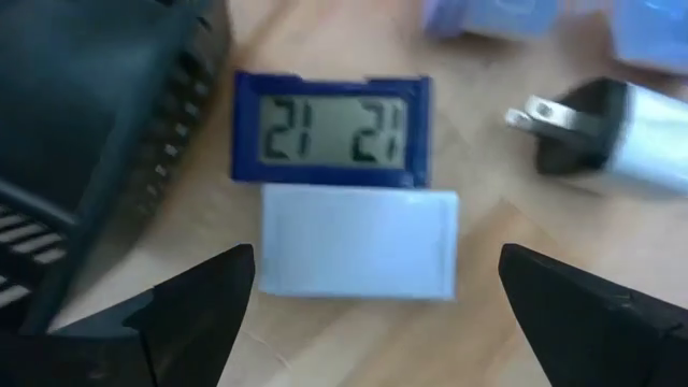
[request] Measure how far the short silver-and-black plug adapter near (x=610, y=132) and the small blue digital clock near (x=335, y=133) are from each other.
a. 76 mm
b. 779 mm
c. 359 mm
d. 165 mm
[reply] a
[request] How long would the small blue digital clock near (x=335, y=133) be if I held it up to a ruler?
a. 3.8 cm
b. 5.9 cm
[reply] b
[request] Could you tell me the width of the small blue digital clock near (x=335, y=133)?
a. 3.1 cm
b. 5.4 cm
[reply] a
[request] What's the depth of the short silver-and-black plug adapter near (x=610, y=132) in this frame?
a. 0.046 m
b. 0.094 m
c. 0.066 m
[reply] b
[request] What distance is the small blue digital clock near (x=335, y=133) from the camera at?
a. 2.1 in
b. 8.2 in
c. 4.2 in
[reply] c
